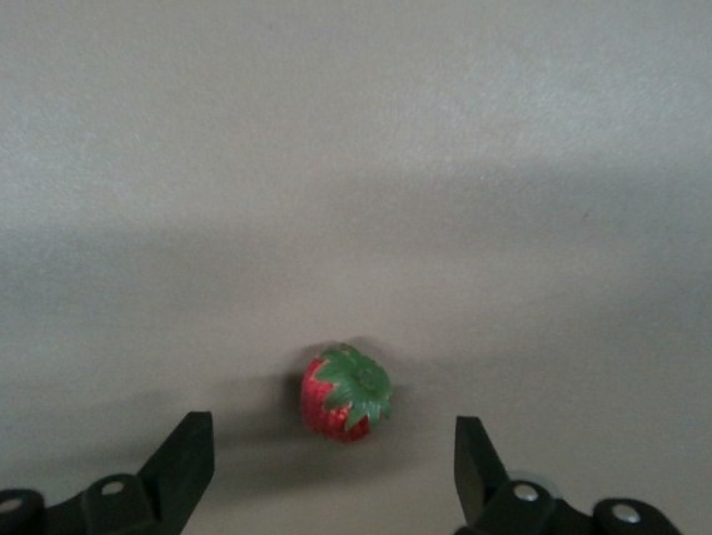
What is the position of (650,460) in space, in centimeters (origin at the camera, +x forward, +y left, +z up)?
(20.0, -12.4, -8.1)

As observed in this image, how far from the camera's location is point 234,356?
0.18m

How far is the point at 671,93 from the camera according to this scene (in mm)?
177

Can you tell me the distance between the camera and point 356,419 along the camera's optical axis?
0.16m

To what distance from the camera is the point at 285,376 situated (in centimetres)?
18.0

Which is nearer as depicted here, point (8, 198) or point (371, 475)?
point (8, 198)

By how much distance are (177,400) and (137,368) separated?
0.72 inches

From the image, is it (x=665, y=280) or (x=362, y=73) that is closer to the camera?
(x=362, y=73)

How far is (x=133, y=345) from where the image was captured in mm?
173

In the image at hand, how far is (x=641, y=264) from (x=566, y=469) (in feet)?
0.29

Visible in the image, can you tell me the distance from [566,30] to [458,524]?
0.19 meters

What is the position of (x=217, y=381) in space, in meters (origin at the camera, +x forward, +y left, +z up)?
(0.178, 0.051, -0.042)

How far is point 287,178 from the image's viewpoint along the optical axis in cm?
17.0

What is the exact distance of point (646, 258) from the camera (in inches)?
7.33

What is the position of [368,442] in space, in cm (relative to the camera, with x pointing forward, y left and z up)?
(18.7, -0.5, -6.8)

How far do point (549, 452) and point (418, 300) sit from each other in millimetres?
86

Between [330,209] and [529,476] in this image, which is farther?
[529,476]

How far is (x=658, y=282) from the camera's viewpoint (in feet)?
0.62

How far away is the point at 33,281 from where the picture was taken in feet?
0.55

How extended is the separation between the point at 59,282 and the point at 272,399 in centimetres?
8.5

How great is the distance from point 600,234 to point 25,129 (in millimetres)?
206
